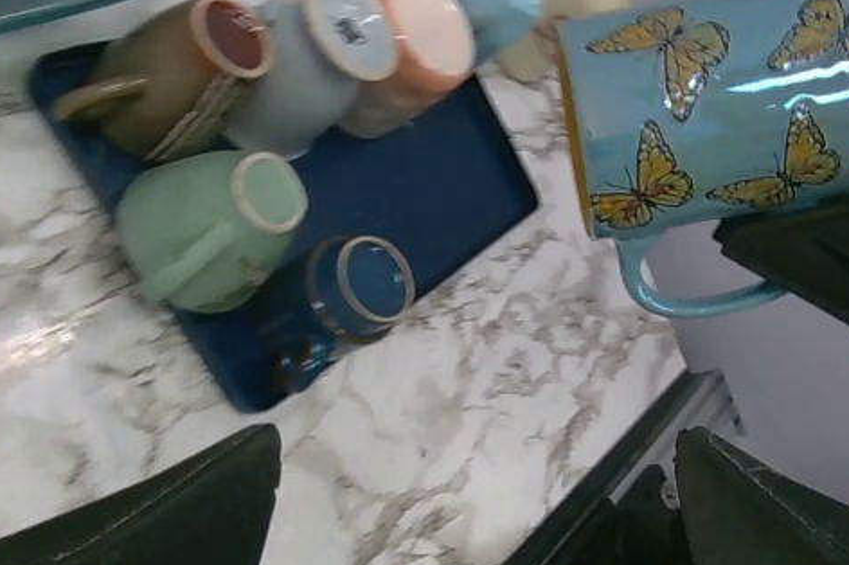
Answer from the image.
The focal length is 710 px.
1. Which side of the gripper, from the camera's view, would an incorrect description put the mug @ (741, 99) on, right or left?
left
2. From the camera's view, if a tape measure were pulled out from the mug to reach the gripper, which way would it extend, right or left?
left
